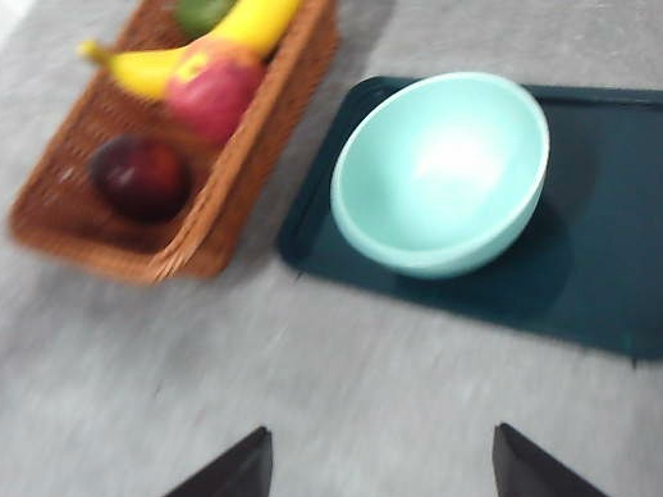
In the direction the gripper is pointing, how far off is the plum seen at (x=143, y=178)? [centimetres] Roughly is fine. 32 cm
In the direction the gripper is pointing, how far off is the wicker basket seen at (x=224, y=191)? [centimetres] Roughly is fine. 27 cm
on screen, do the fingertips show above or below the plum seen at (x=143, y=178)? below
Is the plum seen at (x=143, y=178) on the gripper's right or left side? left
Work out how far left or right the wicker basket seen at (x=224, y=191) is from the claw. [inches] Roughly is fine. left by 4 in
